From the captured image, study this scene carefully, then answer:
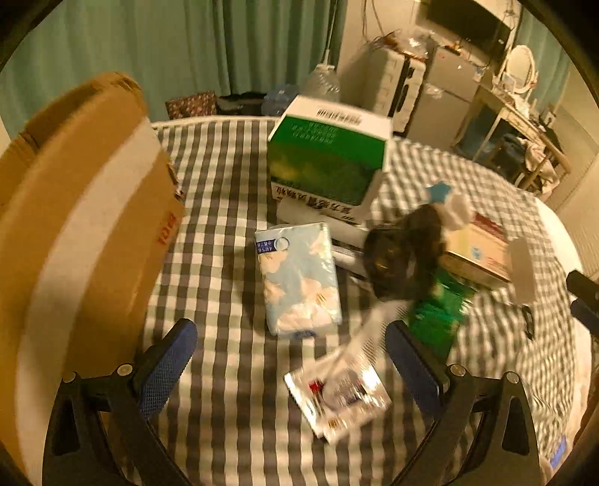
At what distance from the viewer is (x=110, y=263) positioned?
3.98 inches

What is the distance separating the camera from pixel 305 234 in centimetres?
15.1

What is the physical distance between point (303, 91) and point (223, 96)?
0.792 meters

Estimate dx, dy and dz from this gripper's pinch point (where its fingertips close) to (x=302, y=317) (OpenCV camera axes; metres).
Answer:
(0.008, 0.006, 0.016)

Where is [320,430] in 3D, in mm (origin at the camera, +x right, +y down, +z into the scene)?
(22, 125, 129)

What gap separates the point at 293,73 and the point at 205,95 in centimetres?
69.8

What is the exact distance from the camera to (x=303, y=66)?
1.283 metres

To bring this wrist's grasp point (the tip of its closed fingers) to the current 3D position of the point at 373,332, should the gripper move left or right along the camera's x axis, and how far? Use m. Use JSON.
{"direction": "right", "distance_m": 0.064}

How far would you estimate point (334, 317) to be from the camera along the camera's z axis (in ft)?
0.490

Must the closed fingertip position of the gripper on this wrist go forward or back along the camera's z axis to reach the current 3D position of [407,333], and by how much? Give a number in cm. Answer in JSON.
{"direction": "back", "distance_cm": 4.4}

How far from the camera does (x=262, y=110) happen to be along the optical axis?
3.967ft

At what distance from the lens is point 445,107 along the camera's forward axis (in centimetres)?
100.3

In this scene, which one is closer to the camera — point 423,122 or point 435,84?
point 435,84

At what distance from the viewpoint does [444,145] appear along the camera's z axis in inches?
49.98

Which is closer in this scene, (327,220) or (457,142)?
(327,220)

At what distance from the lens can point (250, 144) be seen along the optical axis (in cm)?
24.4

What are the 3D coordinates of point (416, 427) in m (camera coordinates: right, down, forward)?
(0.101, 0.138, 0.126)

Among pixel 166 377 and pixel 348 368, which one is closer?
pixel 166 377

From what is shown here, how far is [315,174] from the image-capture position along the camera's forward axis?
0.164 metres

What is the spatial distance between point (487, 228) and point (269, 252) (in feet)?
0.768

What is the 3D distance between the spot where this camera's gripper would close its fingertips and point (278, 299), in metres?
0.020

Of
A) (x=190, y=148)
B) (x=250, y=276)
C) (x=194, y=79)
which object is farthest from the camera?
(x=194, y=79)

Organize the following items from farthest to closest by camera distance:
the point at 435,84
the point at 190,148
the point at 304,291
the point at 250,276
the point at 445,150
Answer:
the point at 445,150 → the point at 435,84 → the point at 190,148 → the point at 250,276 → the point at 304,291

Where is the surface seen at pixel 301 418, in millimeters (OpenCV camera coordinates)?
(8, 115, 134)

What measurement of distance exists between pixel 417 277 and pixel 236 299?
138 mm

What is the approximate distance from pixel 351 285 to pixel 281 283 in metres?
0.064

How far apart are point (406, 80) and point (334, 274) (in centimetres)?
146.0
